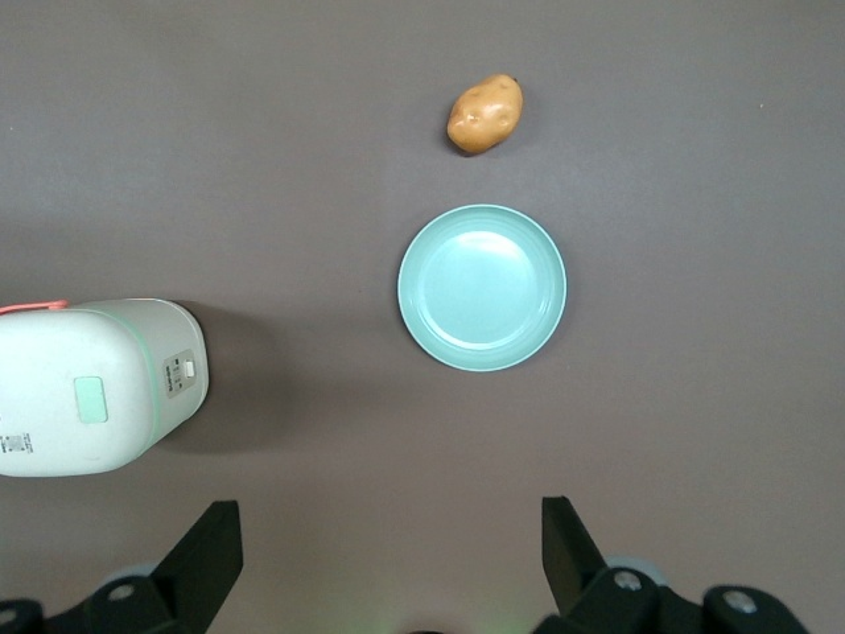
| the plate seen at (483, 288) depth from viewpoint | 61 centimeters. |
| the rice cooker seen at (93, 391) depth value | 47 centimeters. |
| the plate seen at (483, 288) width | 20 centimeters. |
